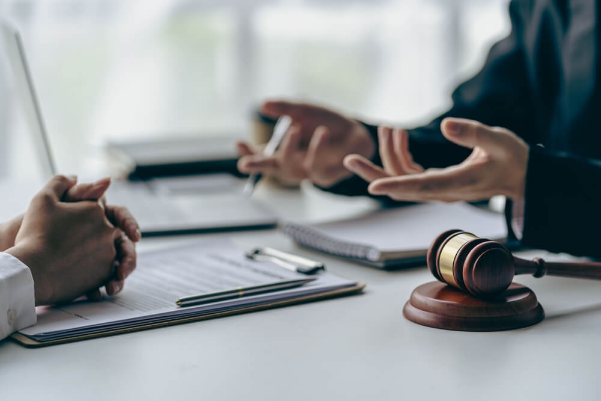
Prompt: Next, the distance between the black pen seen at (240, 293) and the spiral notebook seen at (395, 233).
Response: 23.5 cm

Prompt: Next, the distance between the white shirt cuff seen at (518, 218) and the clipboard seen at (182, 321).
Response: 31.8 cm

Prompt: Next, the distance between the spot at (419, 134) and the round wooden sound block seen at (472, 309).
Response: 43.6 cm

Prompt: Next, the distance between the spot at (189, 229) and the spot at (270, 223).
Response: 9.0 cm

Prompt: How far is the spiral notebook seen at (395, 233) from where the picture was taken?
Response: 97.6 cm

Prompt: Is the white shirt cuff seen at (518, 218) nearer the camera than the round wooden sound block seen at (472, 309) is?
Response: No

